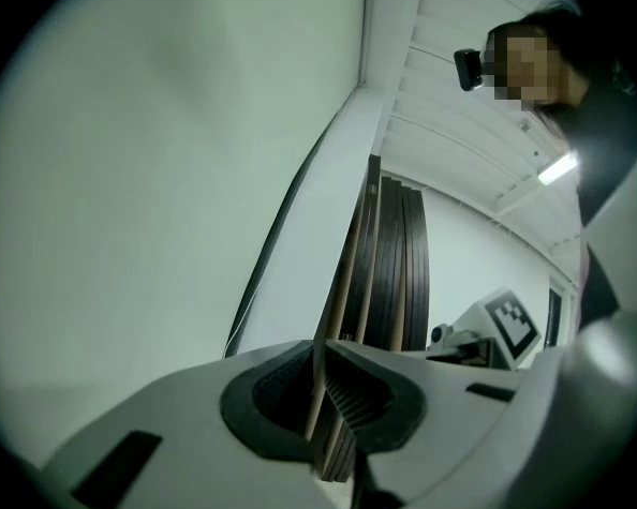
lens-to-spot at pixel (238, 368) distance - 6 cm
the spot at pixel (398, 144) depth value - 160 cm
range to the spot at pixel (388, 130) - 148 cm
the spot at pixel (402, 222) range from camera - 81 cm
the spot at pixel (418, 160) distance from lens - 168 cm
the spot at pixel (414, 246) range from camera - 78 cm
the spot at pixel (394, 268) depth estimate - 74 cm
